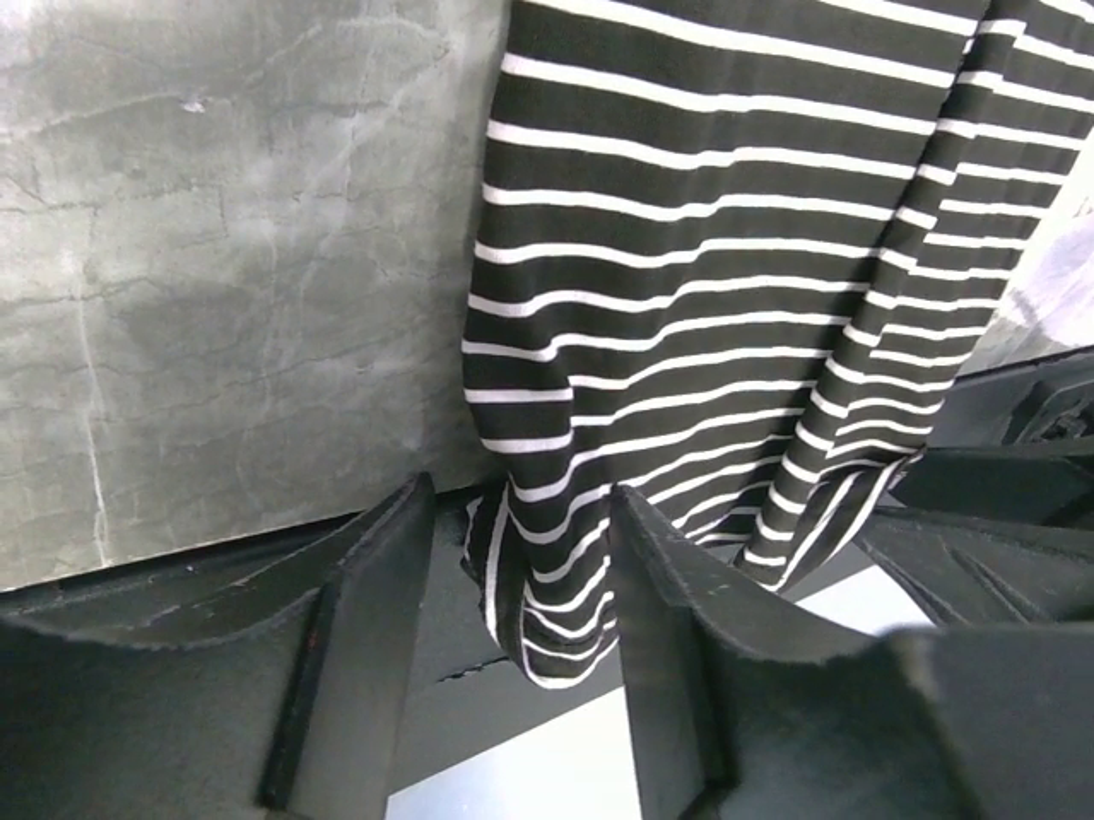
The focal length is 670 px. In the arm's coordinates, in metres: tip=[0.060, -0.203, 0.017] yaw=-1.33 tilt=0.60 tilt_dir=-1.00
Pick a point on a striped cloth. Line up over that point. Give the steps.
Striped cloth: at (761, 209)
Where the gripper would land: (518, 493)
Error right in the picture ≈ 0.067 m
Error up in the picture ≈ 0.050 m
Picture right, in the arm's axes = (cos(yaw), sin(yaw)) = (cos(-1.33), sin(-1.33)) = (0.238, -0.971)
Picture up, in the arm's axes = (-sin(yaw), cos(yaw)) = (0.971, 0.238)
Move = error right × picture right + error up × picture up = 0.067 × (0.238, -0.971) + 0.050 × (0.971, 0.238) = (0.064, -0.053) m
Goal = tip + move = (0.060, -0.203) + (0.064, -0.053) = (0.124, -0.256) m
Length of the move = √(0.064² + (-0.053)²) = 0.083 m
Lined up before moving (within 0.02 m)? 0.083 ≥ 0.02, so no
